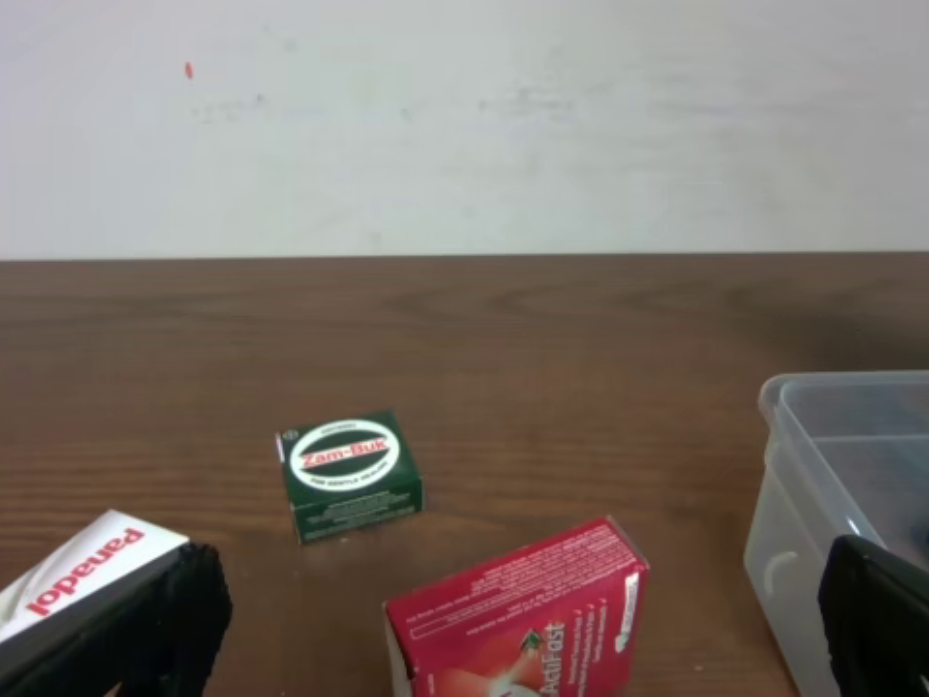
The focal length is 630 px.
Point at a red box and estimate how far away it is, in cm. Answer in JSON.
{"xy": [519, 630], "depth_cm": 19.5}
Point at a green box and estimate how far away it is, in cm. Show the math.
Position in the image: (353, 477)
Edge pixels: (288, 488), (412, 458)
Size in pixels = √((412 - 288)² + (488 - 458)²) = 128 px
Physical size ≈ 6.2 cm
Distance = focal length × physical size / size in pixels = 630 × 6.2 / 128 = 30.5 cm
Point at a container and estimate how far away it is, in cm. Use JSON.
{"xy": [895, 444], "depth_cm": 29.1}
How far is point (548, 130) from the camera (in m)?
0.563
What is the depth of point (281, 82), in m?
0.527
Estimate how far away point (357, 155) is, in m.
0.562
